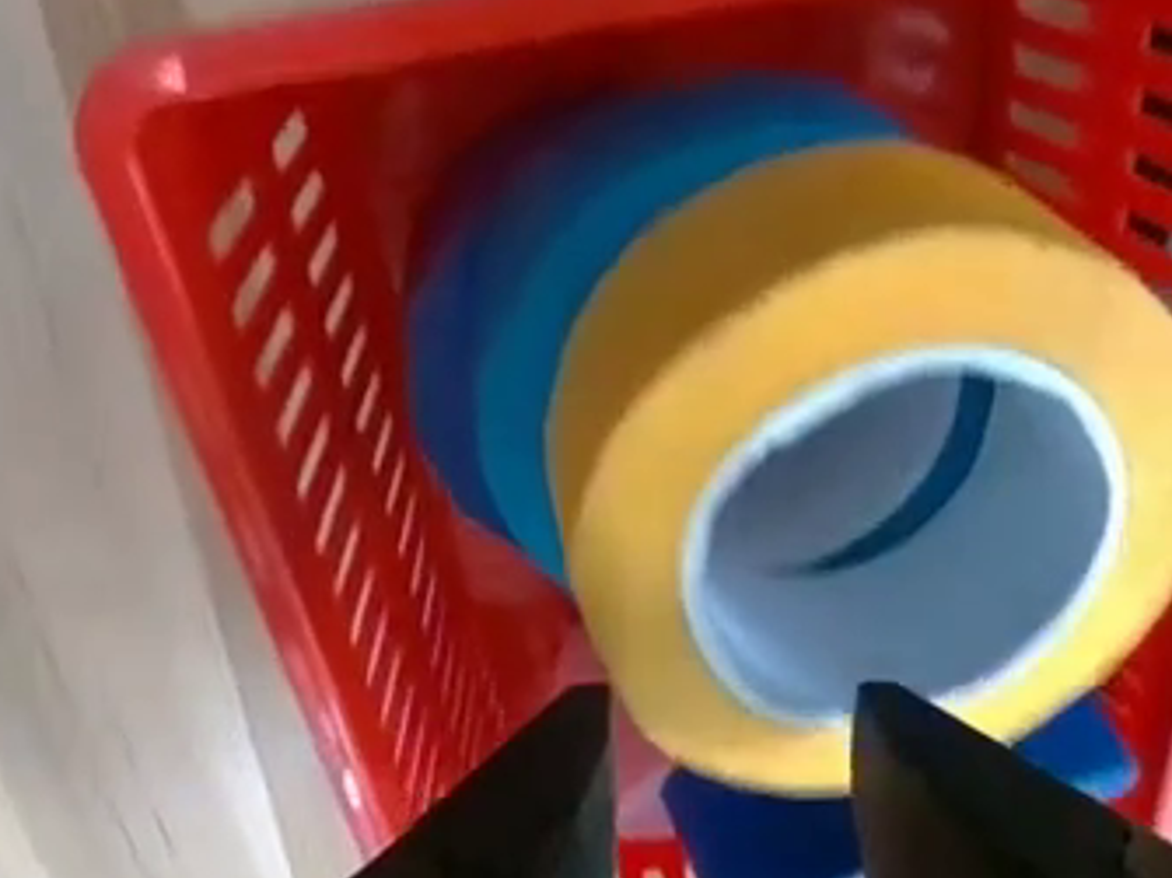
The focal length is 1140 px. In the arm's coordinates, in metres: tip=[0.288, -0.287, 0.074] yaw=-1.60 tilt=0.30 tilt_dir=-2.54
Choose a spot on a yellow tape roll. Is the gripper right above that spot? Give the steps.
Yellow tape roll: at (904, 459)
Where the gripper would land: (751, 721)
Gap right in the picture ≈ 0.021 m
Gap up in the picture ≈ 0.016 m
Picture right, in the arm's axes = (cos(yaw), sin(yaw)) = (cos(-1.60), sin(-1.60)) = (-0.029, -1.000)
Picture up, in the arm's axes = (-sin(yaw), cos(yaw)) = (1.000, -0.029)
Move = gap right × picture right + gap up × picture up = 0.021 × (-0.029, -1.000) + 0.016 × (1.000, -0.029) = (0.015, -0.021) m
New position = tip + move = (0.288, -0.287) + (0.015, -0.021) = (0.303, -0.308) m
Distance to move = √(0.015² + (-0.021)²) = 0.026 m
Lined up (within 0.02 m)? 0.026 ≥ 0.02, so no
